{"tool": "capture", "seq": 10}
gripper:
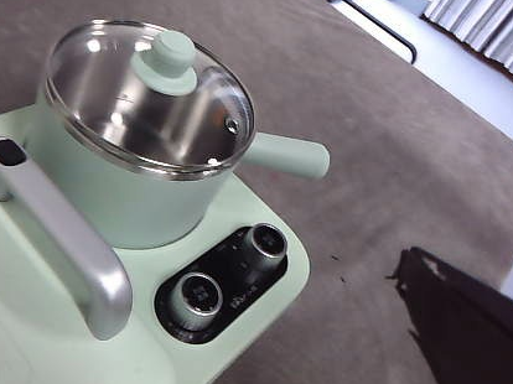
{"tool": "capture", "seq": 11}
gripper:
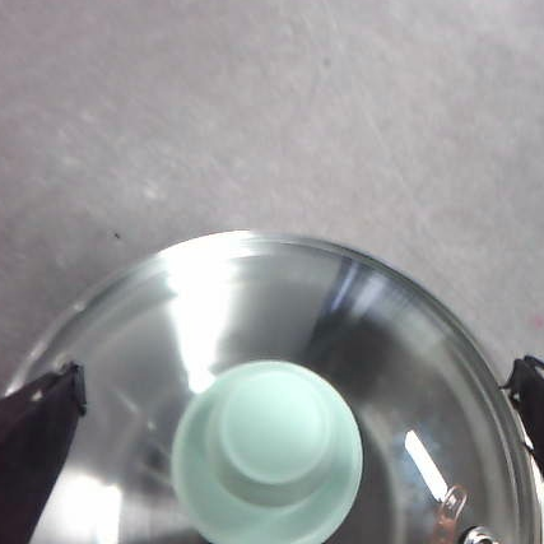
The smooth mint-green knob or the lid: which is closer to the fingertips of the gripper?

the smooth mint-green knob

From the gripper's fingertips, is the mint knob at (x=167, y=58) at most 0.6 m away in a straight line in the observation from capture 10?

yes

